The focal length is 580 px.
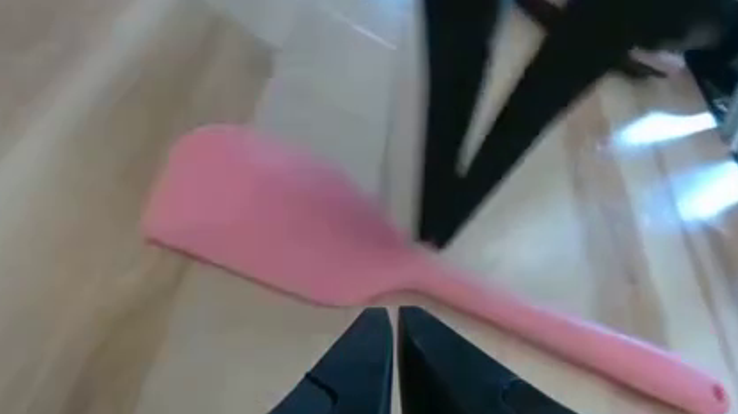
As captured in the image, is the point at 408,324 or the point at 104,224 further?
the point at 104,224

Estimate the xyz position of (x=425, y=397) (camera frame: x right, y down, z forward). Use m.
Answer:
(0.008, 0.027, 0.081)

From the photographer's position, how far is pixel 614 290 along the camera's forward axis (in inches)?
8.58

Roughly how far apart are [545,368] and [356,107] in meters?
0.10

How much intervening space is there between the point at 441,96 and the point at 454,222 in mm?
31

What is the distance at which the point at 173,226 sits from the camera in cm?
12.5

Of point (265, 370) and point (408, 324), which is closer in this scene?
point (408, 324)

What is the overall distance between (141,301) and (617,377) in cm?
15.0

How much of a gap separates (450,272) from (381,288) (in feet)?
0.09

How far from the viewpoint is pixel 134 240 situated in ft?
0.39

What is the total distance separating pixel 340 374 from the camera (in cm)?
7.5

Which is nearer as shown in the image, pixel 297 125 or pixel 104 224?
pixel 104 224

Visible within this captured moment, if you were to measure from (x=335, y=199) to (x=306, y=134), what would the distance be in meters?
0.02

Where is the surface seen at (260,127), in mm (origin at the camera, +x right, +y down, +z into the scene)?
(-30, -22, 159)

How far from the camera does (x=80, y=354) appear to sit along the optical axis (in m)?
0.10

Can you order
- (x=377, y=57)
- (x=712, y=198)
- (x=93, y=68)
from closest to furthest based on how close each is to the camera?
(x=93, y=68), (x=377, y=57), (x=712, y=198)

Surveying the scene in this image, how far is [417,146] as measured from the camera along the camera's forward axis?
199mm

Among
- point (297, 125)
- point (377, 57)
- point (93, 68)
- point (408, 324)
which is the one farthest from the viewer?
point (377, 57)

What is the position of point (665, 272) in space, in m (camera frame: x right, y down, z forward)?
(0.126, 0.028, 0.249)

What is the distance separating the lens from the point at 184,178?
134 mm

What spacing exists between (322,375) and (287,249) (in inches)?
2.67

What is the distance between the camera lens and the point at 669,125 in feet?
1.21

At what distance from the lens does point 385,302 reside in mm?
149
